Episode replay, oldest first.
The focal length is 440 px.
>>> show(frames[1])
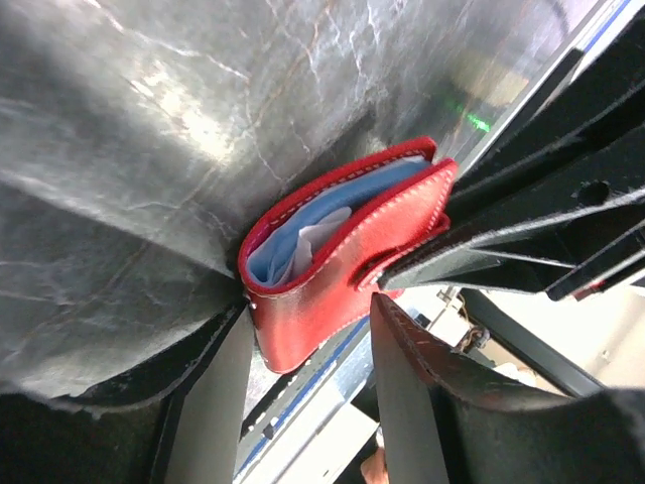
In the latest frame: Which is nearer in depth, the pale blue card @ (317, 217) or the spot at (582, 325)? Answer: pale blue card @ (317, 217)
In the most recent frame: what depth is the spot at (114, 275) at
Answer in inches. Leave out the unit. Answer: 3.6
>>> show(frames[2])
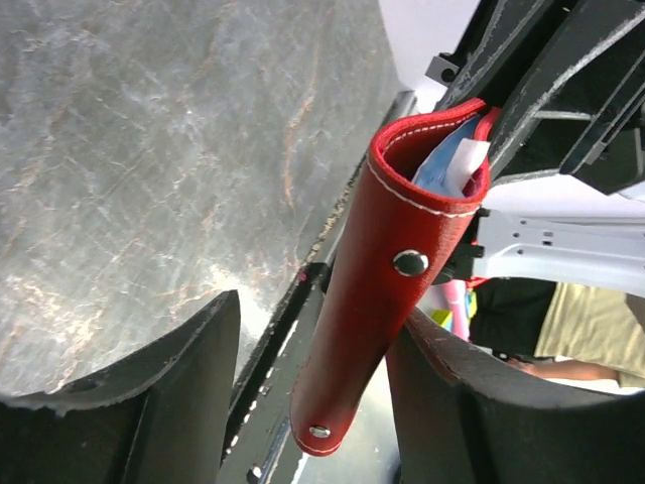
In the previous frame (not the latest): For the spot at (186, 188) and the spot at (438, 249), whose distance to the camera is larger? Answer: spot at (438, 249)
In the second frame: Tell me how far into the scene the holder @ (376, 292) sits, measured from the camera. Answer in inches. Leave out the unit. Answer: 4.0
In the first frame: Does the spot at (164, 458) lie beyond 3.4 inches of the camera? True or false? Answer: false
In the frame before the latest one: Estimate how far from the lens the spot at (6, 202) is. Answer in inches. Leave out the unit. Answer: 2.4
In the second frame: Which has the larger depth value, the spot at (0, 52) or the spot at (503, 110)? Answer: spot at (0, 52)
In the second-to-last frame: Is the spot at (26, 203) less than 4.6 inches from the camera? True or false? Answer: true
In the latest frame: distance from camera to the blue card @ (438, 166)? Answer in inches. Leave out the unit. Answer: 4.0
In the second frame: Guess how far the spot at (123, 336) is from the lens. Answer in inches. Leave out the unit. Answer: 10.9
